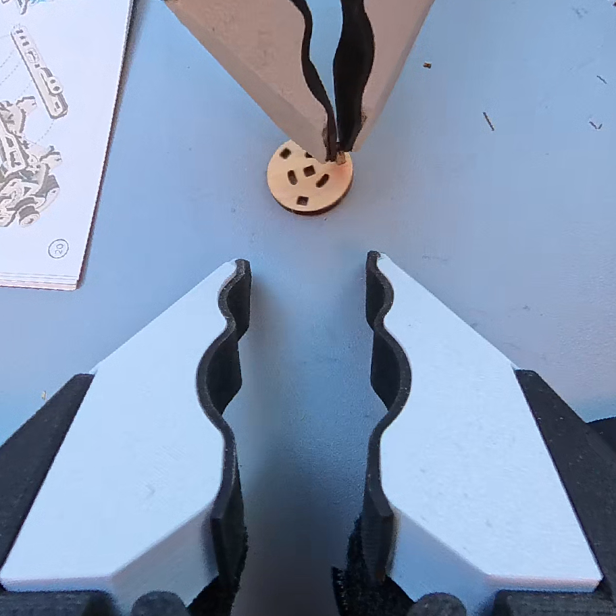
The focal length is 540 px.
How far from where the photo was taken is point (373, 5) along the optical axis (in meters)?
0.111

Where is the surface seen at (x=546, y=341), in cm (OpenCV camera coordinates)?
(6.4, 0.9, 14.4)

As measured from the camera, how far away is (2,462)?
0.078 meters

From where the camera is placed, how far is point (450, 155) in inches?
6.43

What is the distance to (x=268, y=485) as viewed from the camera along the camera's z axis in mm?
142

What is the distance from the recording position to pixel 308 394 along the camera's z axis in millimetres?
148

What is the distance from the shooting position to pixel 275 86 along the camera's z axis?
0.120 meters

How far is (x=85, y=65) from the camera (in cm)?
18.6

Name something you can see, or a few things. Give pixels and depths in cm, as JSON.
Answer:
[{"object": "small round wooden disc", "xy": [306, 187], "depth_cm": 16.2}, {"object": "tiny wooden peg", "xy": [341, 167], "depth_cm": 16.2}]

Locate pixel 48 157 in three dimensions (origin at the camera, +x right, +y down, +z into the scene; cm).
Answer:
(-8.4, -4.9, 17.9)

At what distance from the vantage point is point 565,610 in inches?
2.35
